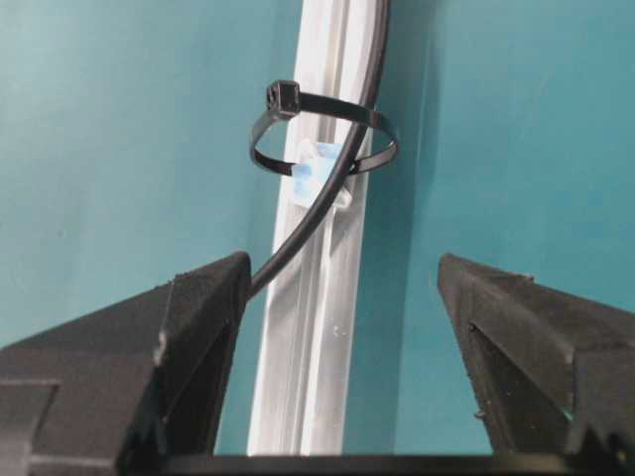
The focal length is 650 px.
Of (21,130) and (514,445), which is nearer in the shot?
(514,445)

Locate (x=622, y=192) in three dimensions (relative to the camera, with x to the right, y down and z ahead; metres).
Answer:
(0.118, -0.021, 0.246)

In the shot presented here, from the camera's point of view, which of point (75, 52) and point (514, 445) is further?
point (75, 52)

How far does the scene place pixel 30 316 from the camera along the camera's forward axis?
22.8cm

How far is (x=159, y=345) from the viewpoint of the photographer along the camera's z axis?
92mm

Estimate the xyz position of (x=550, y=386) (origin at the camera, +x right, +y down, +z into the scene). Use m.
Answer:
(0.036, 0.021, 0.098)

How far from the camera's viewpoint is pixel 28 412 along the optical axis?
0.08m

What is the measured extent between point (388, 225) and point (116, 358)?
16.4 centimetres

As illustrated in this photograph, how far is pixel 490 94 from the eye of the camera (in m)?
0.25

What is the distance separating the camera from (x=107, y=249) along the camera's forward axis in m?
0.23

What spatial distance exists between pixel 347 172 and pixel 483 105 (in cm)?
7.9

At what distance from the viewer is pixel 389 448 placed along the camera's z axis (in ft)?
0.74

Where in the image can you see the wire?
(328, 193)

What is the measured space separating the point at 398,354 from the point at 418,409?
0.02 metres

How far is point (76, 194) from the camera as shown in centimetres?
23.7

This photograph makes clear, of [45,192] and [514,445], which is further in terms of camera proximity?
[45,192]

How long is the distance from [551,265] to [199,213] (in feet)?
0.43

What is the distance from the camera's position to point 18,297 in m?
0.23
